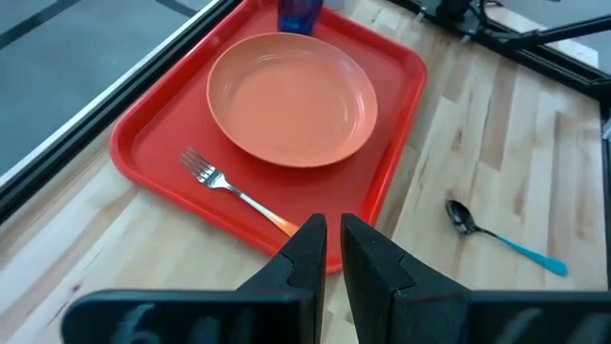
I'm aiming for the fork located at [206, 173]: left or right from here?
left

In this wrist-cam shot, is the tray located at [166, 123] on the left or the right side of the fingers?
left

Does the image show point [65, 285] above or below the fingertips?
below

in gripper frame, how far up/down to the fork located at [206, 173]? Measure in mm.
down: 81 mm

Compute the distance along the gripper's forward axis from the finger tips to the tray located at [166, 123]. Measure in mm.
about 330 mm

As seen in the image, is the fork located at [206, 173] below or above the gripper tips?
above

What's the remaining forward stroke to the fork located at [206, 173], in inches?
about 11.1 in

